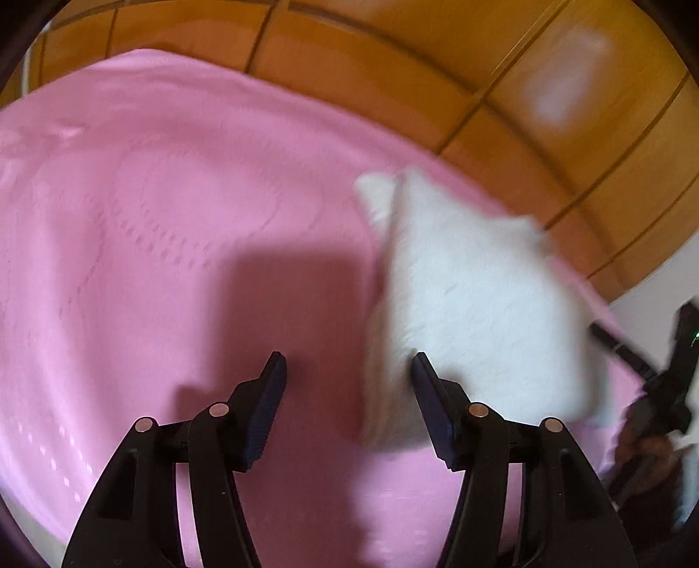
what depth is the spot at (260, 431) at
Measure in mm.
76 mm, roughly.
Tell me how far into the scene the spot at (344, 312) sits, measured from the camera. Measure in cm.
It's about 15 cm away.
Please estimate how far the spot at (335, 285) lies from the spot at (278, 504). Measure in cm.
Just about 12 cm.
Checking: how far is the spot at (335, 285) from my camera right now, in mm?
Roughly 159 mm.
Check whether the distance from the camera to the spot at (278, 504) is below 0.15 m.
yes
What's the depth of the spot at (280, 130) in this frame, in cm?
The spot at (280, 130) sits about 24 cm away.
